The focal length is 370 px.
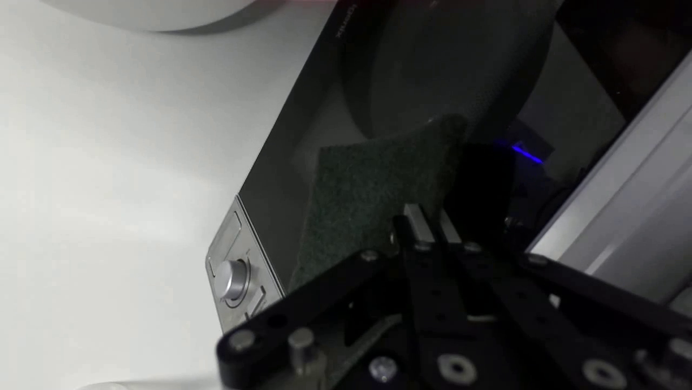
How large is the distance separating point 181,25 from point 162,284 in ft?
0.838

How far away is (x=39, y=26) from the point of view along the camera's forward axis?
0.239 metres

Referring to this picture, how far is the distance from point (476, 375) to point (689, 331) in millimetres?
62

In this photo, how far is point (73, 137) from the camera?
27.9cm

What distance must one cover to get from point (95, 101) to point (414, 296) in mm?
283

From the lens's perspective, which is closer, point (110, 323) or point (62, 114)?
point (62, 114)

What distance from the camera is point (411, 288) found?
9.9 cm

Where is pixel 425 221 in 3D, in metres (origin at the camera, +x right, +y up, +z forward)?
(0.035, -0.011, 0.151)

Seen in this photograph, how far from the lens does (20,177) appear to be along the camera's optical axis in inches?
10.93

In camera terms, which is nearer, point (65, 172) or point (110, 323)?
point (65, 172)

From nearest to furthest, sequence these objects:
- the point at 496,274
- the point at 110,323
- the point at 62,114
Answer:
the point at 496,274
the point at 62,114
the point at 110,323

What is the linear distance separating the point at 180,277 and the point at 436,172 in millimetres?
320

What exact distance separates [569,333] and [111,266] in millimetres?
378

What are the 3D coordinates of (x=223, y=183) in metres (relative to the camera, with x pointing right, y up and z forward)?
(-0.111, 0.011, 0.350)

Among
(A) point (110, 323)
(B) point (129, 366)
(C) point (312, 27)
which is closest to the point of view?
(C) point (312, 27)

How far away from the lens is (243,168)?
349 millimetres

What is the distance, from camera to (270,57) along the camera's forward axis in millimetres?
309

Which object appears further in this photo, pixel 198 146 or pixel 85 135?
pixel 198 146

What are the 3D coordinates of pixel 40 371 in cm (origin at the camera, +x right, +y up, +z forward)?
(-30.1, -17.8, 37.3)

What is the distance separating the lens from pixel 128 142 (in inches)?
11.72

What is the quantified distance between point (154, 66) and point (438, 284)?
271mm

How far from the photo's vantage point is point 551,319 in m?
0.086

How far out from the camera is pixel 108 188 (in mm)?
309
